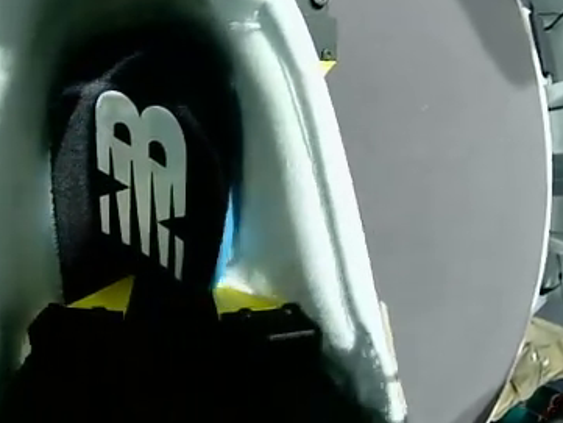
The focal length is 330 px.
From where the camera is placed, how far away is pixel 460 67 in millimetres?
188

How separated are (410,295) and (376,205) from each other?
0.214ft

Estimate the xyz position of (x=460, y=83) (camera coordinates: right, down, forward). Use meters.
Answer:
(0.127, -0.076, 0.188)

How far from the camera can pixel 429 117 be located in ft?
0.583

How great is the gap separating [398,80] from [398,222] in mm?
76

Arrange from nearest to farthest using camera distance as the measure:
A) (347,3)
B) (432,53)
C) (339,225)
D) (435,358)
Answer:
(339,225) < (347,3) < (432,53) < (435,358)

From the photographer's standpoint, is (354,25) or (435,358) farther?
(435,358)

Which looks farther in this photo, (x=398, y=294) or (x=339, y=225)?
(x=398, y=294)

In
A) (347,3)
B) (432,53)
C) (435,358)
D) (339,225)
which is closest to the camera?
(339,225)

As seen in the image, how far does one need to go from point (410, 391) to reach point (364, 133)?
0.614ft

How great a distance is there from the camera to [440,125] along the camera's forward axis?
182 mm

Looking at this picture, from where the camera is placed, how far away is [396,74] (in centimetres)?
16.6

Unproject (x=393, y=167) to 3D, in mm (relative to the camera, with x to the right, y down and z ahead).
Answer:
(61, -21, 170)

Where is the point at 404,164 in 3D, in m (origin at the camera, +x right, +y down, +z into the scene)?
(0.069, -0.023, 0.173)

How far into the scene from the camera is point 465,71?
0.190m

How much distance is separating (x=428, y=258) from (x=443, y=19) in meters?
0.153

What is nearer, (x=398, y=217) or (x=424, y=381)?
(x=398, y=217)

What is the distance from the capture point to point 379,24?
0.525 feet

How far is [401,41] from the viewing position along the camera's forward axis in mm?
166

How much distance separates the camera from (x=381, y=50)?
0.529 feet

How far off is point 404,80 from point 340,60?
1.73 inches

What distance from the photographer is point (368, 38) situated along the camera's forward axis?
15.8 cm

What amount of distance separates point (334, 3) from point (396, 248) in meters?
0.134
